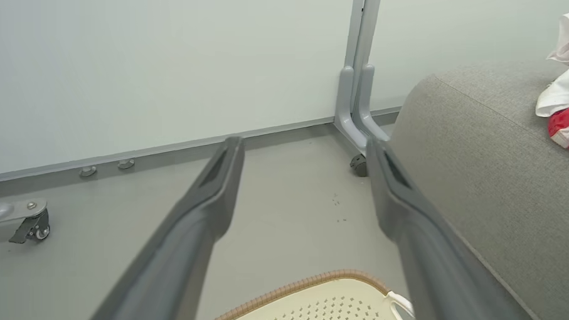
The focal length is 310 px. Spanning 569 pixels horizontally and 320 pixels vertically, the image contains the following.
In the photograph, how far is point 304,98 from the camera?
822 millimetres

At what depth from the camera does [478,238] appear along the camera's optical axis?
19.35 inches

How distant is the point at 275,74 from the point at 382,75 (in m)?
0.330

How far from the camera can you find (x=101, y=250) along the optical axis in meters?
0.621

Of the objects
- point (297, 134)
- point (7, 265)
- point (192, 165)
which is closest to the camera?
point (7, 265)

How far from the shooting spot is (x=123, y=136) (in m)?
0.707

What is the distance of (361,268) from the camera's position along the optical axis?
1.988ft

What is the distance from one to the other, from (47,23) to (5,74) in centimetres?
12.9

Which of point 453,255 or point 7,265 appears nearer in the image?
point 453,255

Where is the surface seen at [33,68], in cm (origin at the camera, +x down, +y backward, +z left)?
(-17.1, -56.0, 46.7)

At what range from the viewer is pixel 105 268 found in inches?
23.37

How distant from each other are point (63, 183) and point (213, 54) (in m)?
0.484

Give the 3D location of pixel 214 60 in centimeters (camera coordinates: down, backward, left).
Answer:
(-22.2, -67.2, 15.4)

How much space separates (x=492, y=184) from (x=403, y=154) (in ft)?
0.652

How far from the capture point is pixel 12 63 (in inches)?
21.38

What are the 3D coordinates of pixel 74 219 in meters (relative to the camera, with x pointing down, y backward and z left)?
(0.127, -0.675, 0.446)

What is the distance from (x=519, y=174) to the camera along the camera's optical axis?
1.359 feet

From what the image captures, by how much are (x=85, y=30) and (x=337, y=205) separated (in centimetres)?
62.8

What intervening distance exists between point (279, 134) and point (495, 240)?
623 mm

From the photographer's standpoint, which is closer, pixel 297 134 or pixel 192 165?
pixel 192 165

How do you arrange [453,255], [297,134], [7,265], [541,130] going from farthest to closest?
[297,134] → [7,265] → [541,130] → [453,255]

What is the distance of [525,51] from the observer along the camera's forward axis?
3.317 feet

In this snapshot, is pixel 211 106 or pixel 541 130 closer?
pixel 541 130
